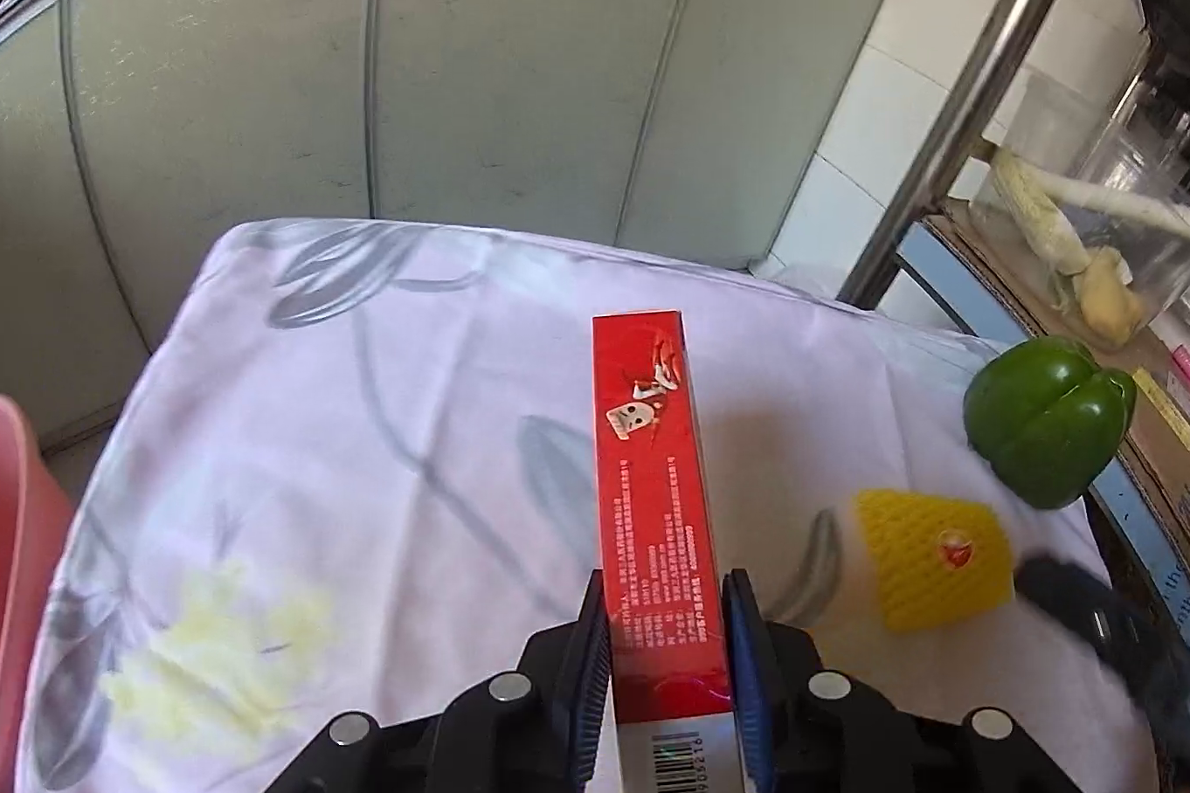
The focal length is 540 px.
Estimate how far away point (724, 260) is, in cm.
104.8
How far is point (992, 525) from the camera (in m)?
0.212
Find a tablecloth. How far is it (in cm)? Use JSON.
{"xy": [344, 419], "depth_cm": 17.8}
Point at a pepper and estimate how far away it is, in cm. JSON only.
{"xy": [1048, 419], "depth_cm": 21.7}
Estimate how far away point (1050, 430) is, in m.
0.217
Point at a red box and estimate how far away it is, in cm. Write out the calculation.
Pixel: (663, 506)
Edge pixels: (604, 603), (720, 588)
Size in the image = √((720 − 604)² + (603 − 588)²) = 117 px
Real size ≈ 2.3 cm
Distance = focal length × real size ÷ size in the image = 540 × 2.3 ÷ 117 = 10.6 cm
